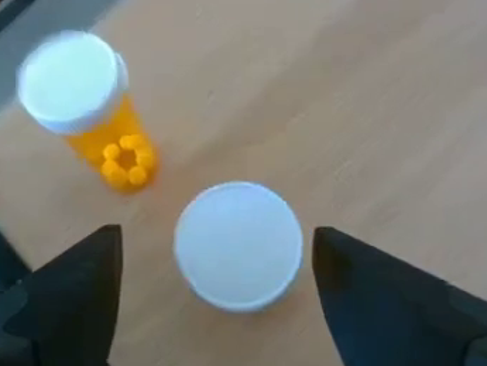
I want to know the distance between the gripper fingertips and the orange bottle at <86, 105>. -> The orange bottle at <86, 105> is 46 mm away.
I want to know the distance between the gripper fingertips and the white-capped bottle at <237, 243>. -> The white-capped bottle at <237, 243> is 20 mm away.
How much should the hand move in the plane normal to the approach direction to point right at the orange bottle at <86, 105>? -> It's 31 mm left and 32 mm up in the gripper's frame.
